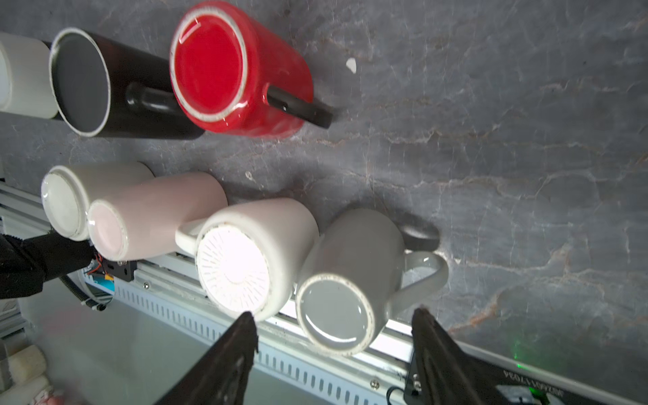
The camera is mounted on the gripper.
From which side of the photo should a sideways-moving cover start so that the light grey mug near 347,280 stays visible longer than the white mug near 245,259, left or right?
left
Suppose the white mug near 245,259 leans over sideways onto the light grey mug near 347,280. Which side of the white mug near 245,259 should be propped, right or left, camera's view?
right
